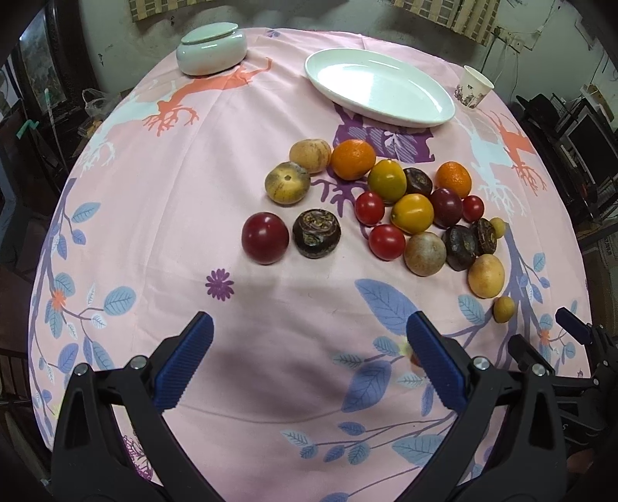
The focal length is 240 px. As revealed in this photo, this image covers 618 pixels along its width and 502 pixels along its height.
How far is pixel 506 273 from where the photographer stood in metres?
0.213

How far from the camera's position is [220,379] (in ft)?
0.508

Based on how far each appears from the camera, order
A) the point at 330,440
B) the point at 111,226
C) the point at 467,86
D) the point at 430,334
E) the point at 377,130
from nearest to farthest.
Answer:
the point at 430,334 < the point at 330,440 < the point at 111,226 < the point at 377,130 < the point at 467,86

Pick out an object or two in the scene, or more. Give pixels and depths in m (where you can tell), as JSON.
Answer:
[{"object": "paper cup", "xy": [474, 86], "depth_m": 0.288}, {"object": "lidded white ceramic jar", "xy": [211, 48]}, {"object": "white oval plate", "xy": [381, 87], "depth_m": 0.327}]

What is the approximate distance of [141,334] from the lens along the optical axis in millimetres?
159

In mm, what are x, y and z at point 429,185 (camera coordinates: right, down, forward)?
(129, -64, 226)

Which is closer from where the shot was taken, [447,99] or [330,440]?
[330,440]

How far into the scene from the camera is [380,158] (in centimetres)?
25.6

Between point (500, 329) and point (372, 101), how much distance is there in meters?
0.350

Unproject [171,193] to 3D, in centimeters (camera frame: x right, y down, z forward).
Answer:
(-14.4, -5.5, 21.5)

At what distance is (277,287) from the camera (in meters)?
0.189

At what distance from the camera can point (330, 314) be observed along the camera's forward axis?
0.605 ft

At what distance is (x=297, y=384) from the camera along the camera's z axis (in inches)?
6.25

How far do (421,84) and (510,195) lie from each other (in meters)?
0.259

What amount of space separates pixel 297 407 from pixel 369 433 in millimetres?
65

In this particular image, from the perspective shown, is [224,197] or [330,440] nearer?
[330,440]

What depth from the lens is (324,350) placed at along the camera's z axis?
171 mm

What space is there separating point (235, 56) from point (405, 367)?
51.0 centimetres
